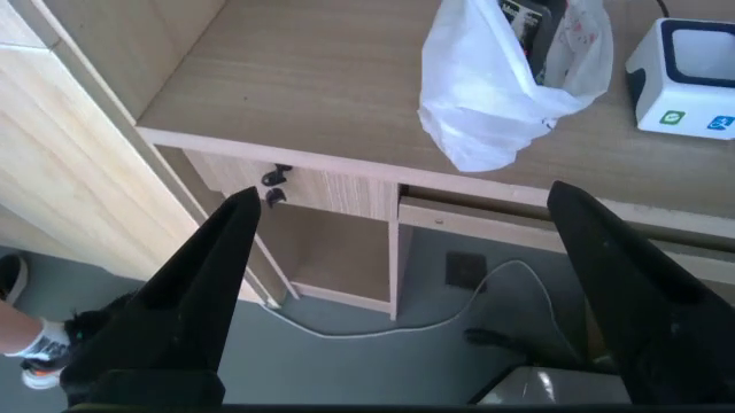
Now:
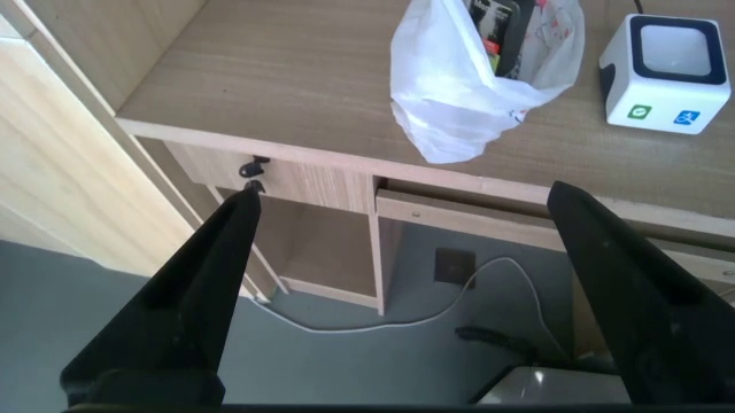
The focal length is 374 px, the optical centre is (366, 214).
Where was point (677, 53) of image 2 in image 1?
[708, 57]
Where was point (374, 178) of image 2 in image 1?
[399, 186]
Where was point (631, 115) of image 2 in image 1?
[663, 120]
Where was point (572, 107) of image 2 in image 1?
[602, 113]
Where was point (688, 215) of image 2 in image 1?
[726, 222]
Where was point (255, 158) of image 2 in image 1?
[277, 167]
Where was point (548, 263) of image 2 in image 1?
[562, 267]
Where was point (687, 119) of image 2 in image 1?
[721, 125]
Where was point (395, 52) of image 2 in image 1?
[427, 59]
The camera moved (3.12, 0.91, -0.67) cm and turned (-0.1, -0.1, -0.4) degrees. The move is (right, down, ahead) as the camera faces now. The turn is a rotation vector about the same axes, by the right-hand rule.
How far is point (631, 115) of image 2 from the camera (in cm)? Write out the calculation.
Same point in image 1: (663, 120)
Lens distortion: small
Without the rotation = (663, 120) rotated by (0.1, 0.1, 0.4) degrees = (665, 121)
Parallax in x = 665 − 631 = 34 px
Pixels from centre = 665 − 366 = 299 px
Depth = (focal length × move right − pixels from centre × move ahead) ÷ parallax = (374 × 3.12 − 299 × (-0.67)) ÷ 34 = (1166.88 − (-200.33)) ÷ 34 = 1367.21 ÷ 34 = 40.2 cm
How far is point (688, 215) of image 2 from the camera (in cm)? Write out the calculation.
Same point in image 1: (726, 222)
Lens distortion: small
Without the rotation = (726, 222) rotated by (0.1, 0.1, 0.4) degrees = (727, 224)
Parallax in x = 727 − 688 = 39 px
Pixels from centre = 727 − 366 = 361 px
Depth = (focal length × move right − pixels from centre × move ahead) ÷ parallax = (374 × 3.12 − 361 × (-0.67)) ÷ 39 = (1166.88 − (-241.87)) ÷ 39 = 1408.75 ÷ 39 = 36.1 cm
